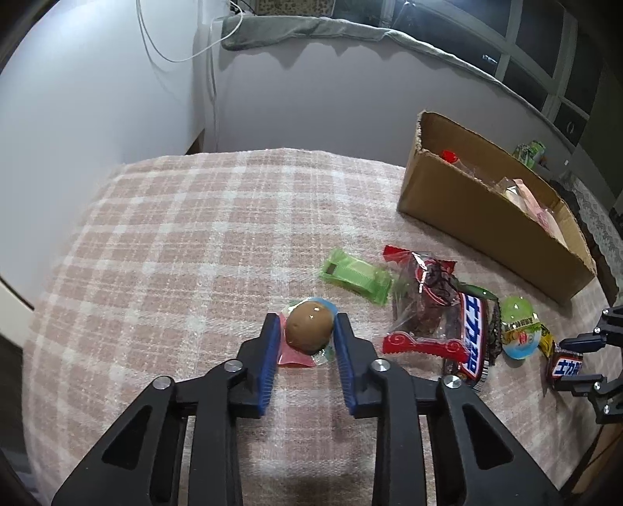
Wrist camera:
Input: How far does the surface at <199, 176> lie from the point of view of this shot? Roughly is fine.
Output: 21 cm from the camera.
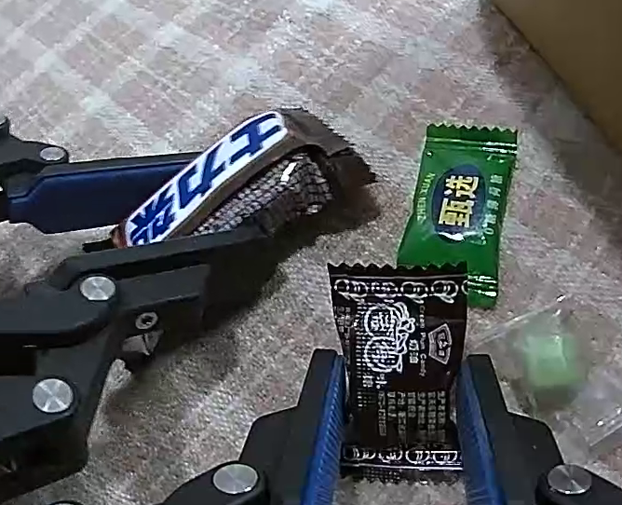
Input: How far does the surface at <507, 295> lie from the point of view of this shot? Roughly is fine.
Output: 13 cm from the camera.
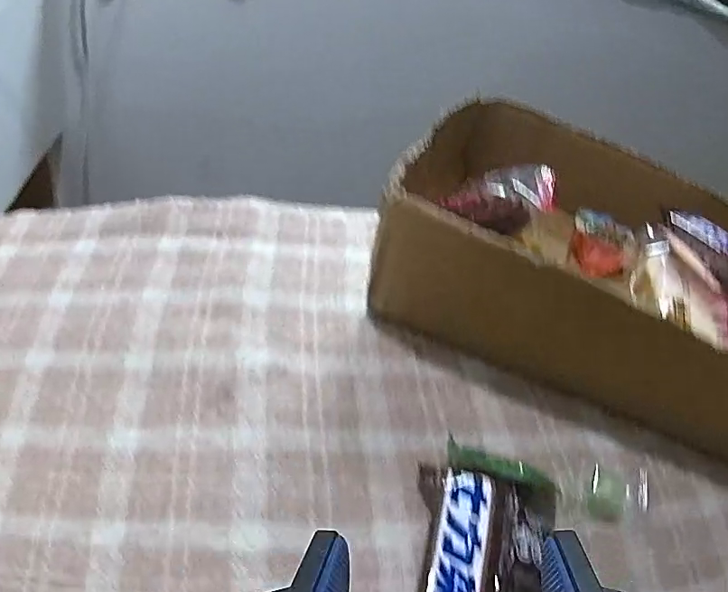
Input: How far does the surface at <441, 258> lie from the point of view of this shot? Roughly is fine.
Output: 22 cm from the camera.
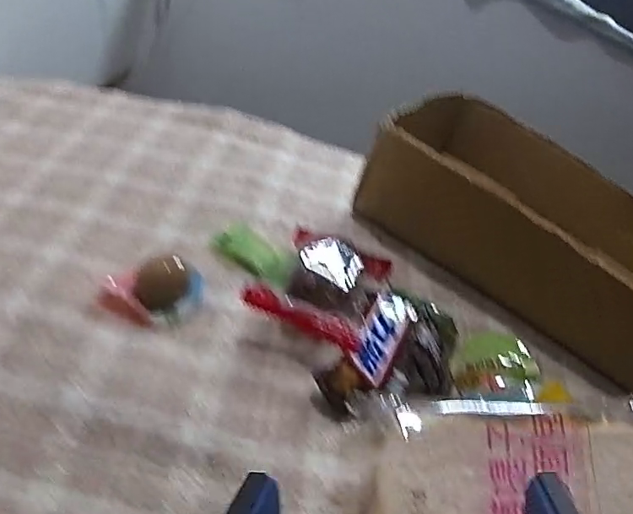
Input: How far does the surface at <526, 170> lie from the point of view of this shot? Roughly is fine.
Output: 42 cm from the camera.
